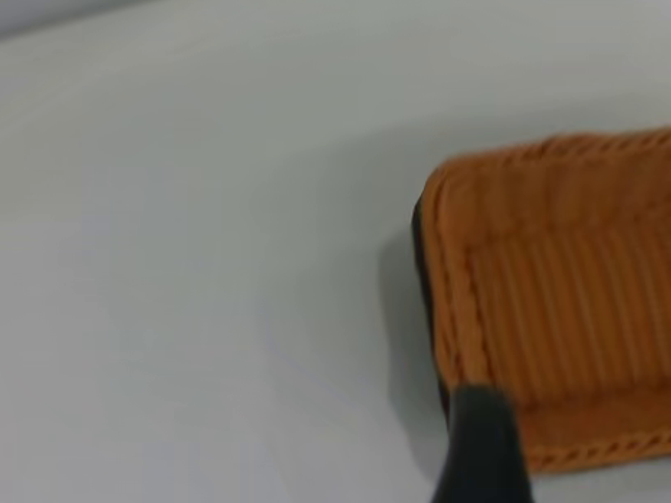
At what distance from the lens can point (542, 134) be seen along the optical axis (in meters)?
0.721

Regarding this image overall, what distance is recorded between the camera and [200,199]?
687 millimetres

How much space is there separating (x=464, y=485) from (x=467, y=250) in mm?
540

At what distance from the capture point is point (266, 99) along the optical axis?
72.1 centimetres

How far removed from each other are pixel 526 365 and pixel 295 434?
0.558 feet

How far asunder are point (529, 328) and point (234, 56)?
0.331 metres

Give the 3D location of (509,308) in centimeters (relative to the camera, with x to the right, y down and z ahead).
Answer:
(12.3, 4.0, 61.7)

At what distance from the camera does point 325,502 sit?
61.3 cm

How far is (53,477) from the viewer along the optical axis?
2.001 ft

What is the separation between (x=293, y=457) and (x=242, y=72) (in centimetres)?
31.6

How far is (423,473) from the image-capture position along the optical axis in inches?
24.53

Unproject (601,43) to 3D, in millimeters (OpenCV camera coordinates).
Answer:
(229, -179, 754)

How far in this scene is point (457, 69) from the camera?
29.07 inches

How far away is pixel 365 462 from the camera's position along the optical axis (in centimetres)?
62.4

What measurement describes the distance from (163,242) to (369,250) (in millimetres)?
157

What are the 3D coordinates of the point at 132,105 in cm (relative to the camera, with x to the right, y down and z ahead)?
(-16.2, -11.7, 71.4)

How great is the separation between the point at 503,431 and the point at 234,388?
0.542m

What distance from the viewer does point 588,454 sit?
512mm
